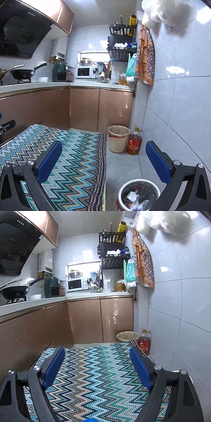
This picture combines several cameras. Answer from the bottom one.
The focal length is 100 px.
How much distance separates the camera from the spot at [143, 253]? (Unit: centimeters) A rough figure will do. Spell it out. eighty-eight centimetres
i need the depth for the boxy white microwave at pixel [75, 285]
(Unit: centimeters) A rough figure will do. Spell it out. one hundred seventy-four centimetres
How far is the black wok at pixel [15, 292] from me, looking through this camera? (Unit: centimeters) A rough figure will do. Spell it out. fifty-eight centimetres
